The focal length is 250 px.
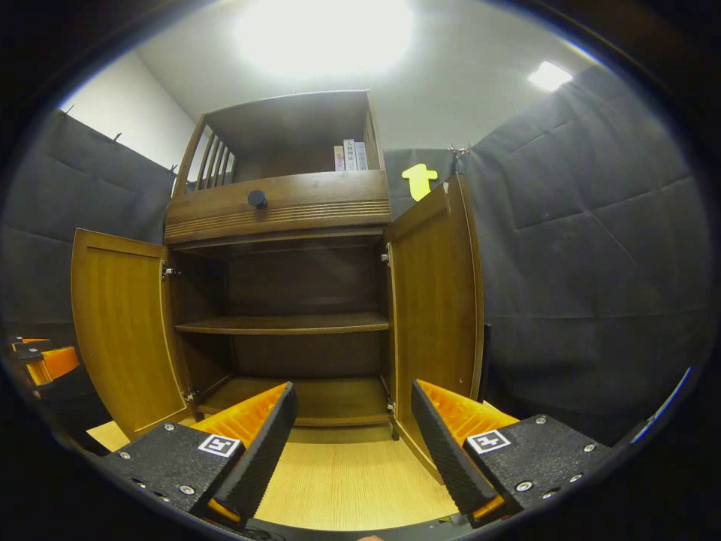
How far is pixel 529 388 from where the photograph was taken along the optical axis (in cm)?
64.3

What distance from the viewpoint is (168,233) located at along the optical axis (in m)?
0.457

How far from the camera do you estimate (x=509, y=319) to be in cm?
84.3

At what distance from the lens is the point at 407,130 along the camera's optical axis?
137.3 cm

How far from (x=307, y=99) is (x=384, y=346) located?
0.906 m

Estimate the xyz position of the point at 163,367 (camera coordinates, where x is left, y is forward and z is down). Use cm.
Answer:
(47.5, 39.1, 26.4)

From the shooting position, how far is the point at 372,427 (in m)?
0.589

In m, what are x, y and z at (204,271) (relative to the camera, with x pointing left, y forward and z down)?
(0.478, 0.632, 0.001)

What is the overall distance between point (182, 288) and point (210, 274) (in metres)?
0.156

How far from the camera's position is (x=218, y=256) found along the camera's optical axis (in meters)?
0.682

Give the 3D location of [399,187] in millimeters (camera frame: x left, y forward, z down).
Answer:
(-231, 1339, -557)

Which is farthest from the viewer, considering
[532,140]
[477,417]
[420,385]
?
[532,140]

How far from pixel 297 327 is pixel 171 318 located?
0.339 metres

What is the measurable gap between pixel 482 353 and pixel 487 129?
5.246ft

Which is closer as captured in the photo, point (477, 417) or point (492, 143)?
point (477, 417)

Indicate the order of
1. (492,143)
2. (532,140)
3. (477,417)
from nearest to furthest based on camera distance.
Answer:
(477,417) → (532,140) → (492,143)

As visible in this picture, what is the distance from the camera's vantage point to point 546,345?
2.077 feet

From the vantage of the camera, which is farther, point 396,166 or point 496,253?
point 396,166

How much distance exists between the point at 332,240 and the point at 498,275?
78.1 cm

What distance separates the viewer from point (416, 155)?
4.506 ft

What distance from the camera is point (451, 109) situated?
4.360 feet

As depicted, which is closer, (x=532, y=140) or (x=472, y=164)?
(x=532, y=140)

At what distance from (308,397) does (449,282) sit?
0.630 metres
